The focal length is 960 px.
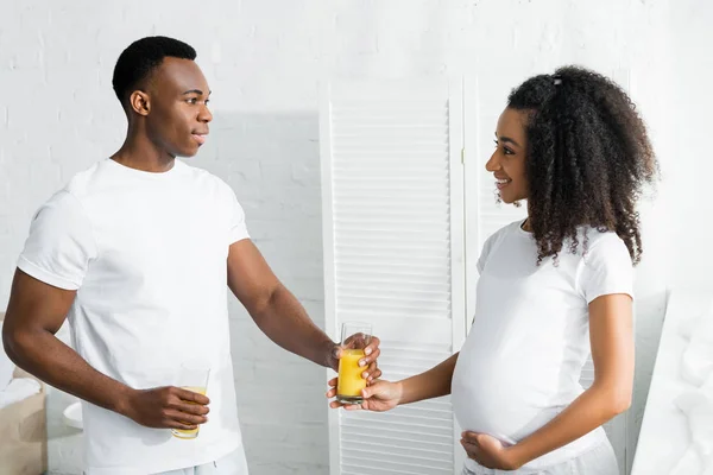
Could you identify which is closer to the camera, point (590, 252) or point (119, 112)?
point (590, 252)

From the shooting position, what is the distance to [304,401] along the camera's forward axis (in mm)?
3730

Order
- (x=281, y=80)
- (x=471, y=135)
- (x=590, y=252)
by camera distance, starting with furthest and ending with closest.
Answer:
(x=281, y=80) > (x=471, y=135) > (x=590, y=252)

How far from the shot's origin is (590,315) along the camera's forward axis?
171 centimetres

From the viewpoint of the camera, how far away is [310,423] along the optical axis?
3736 mm

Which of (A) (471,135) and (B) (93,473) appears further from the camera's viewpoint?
(A) (471,135)

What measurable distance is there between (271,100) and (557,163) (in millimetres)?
1990

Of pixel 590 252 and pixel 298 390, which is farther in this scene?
pixel 298 390

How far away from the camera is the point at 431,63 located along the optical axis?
133 inches

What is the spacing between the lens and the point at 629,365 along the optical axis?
1.69 m

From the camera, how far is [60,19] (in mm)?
3859

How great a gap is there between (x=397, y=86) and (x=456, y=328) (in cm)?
78

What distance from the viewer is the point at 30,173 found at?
399 centimetres

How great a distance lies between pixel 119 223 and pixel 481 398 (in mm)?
835

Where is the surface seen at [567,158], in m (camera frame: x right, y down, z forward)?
(0.39, -0.15, 1.78)

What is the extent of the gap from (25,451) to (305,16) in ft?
6.90

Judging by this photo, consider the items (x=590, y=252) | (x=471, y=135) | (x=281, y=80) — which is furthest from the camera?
(x=281, y=80)

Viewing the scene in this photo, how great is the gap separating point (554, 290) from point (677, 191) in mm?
1645

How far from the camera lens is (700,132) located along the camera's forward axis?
3.19 m

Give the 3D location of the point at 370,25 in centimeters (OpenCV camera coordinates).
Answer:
(5, -76, 345)

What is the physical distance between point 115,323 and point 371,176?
1.22m

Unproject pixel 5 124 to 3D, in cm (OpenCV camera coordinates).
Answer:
(-146, -47, 400)

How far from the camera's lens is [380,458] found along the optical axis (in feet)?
10.4
